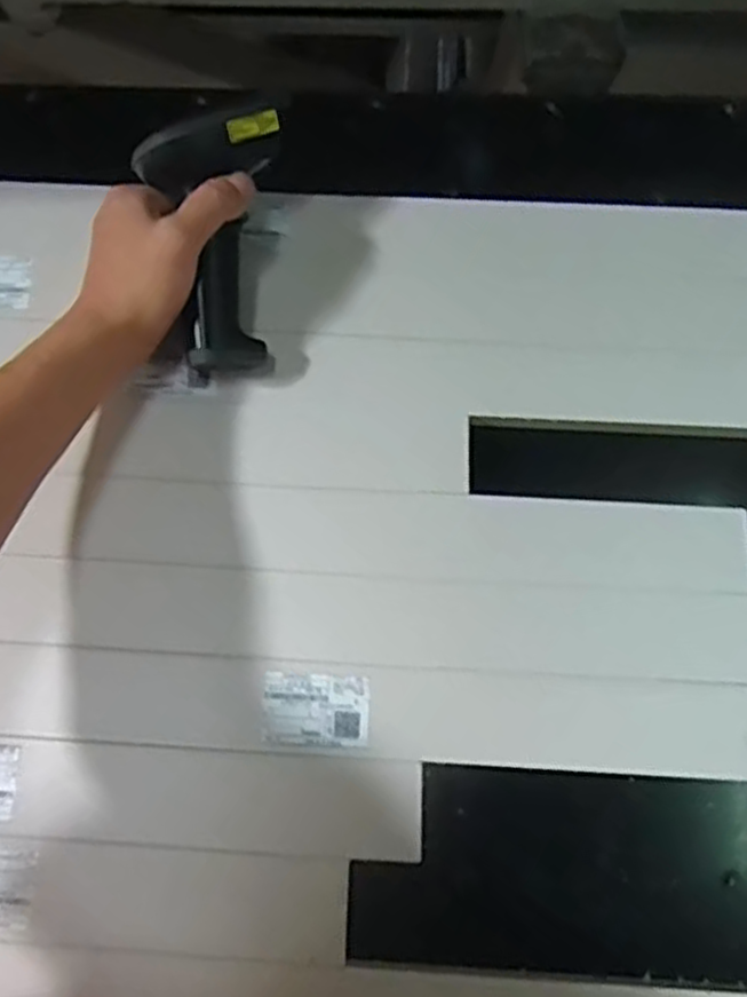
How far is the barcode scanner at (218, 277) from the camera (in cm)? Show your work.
Endpoints: (203, 113), (238, 376)
True size: about 15.8 cm
Size in pixels = sqrt((238 - 203)^2 + (376 - 113)^2) = 265 px
Focal length: about 850 px
Distance from the camera = focal length * true size / size in pixels = 850 * 15.8 / 265 = 50.7 cm
